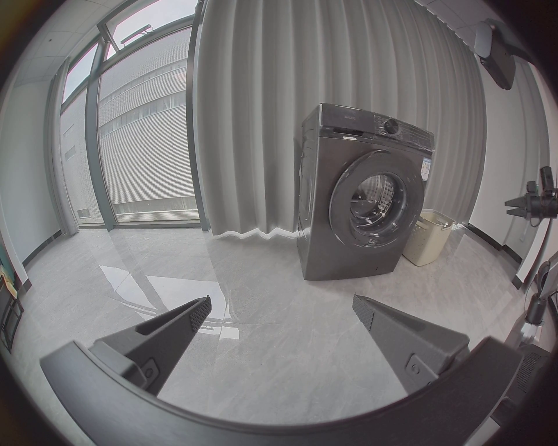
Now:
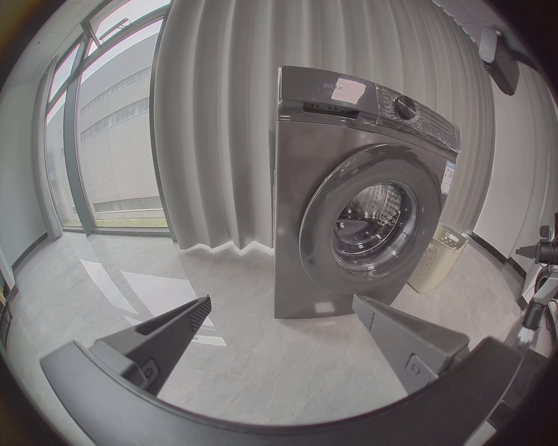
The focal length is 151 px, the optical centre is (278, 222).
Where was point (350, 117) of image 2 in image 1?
[358, 135]
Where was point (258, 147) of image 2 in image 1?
[285, 150]
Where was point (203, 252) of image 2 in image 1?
[233, 237]
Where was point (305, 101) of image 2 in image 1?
[334, 126]
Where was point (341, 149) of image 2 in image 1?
[353, 154]
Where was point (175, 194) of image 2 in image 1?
[212, 187]
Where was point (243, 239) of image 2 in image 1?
[269, 225]
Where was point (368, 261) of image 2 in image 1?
[374, 231]
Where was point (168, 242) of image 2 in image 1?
[198, 232]
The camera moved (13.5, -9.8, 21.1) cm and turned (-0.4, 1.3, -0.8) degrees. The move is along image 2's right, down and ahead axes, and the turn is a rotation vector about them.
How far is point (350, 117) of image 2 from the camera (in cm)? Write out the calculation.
In image 1: (358, 135)
Lens distortion: too large to triangulate
Depth: about 25.4 cm
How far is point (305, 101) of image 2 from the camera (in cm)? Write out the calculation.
In image 1: (334, 126)
Lens distortion: too large to triangulate
Depth: about 23.6 cm
